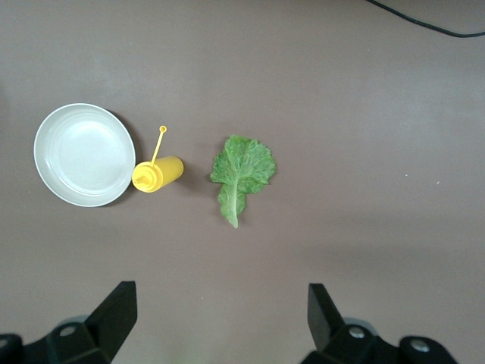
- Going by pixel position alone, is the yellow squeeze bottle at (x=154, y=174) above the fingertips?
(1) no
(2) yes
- (2)
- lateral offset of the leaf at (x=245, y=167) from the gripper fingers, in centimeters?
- 1.6 centimeters to the right
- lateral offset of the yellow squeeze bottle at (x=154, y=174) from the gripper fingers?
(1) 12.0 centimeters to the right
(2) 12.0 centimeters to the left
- (2)
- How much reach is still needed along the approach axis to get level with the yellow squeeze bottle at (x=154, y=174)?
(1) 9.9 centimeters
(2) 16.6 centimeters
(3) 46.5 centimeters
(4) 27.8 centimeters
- (4)
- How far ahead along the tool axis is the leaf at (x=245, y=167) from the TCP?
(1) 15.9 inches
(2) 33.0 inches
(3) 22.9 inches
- (1)
